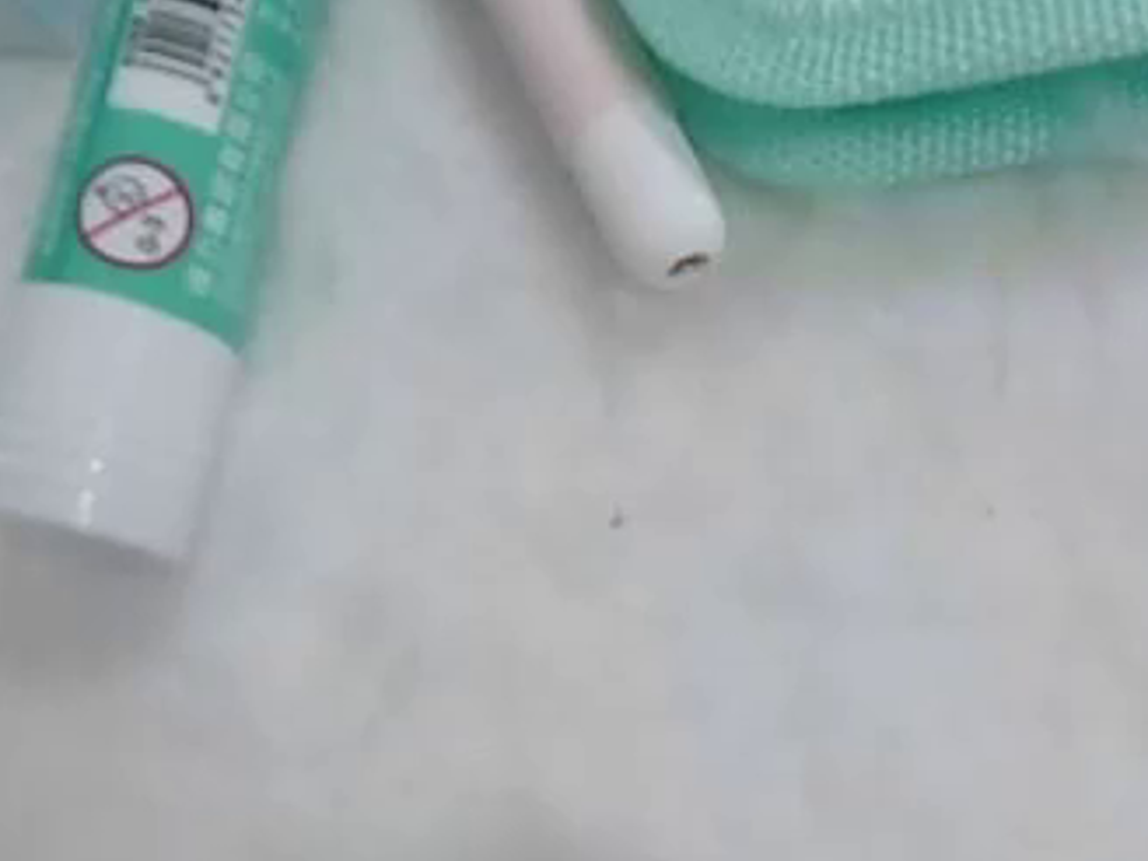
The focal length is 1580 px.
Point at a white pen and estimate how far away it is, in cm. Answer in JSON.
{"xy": [561, 50], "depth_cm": 16.3}
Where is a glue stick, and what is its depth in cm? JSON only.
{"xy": [155, 187], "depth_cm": 15.0}
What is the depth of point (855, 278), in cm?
15.6
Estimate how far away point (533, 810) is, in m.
0.15
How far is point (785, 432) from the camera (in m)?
0.15
